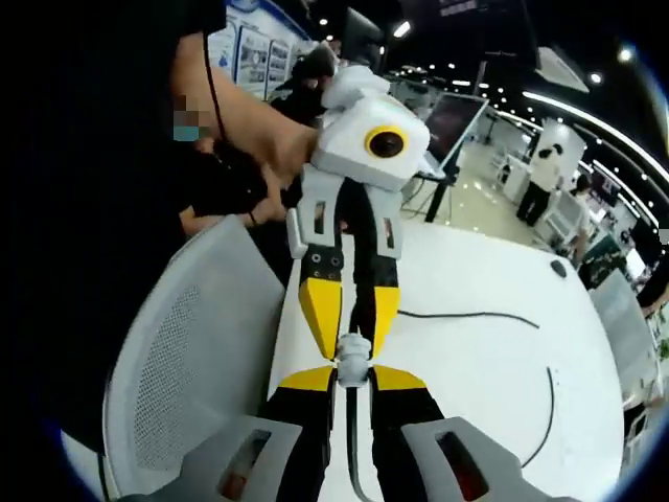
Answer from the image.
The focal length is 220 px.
Q1. Of the two, the surface at <433, 214> and the surface at <268, 81>, which one is farther back?
A1. the surface at <268, 81>

Q2. Say the depth of the surface at <290, 364>.
A2. approximately 28 cm

Q3. From the camera's point of view, how much farther is the surface at <492, 234> than the surface at <477, 284>?
A3. approximately 175 cm

Q4. Of the two, the surface at <500, 178> and the surface at <279, 284>, which is closest to the camera?
A4. the surface at <279, 284>

Q5. Let me check the distance from the surface at <290, 364> to the surface at <500, 178>.
A5. approximately 474 cm

